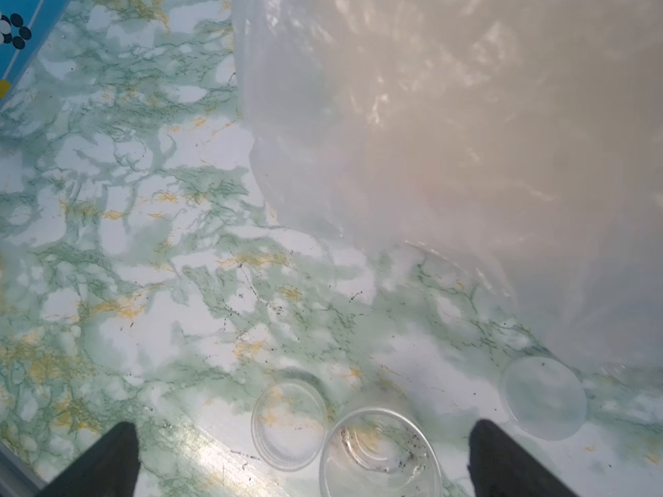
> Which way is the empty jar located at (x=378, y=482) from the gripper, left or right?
right
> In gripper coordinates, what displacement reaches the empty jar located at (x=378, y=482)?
0.066 m right; 0.195 m down; 0.106 m forward
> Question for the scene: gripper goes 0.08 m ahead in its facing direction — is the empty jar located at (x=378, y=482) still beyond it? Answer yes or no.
yes
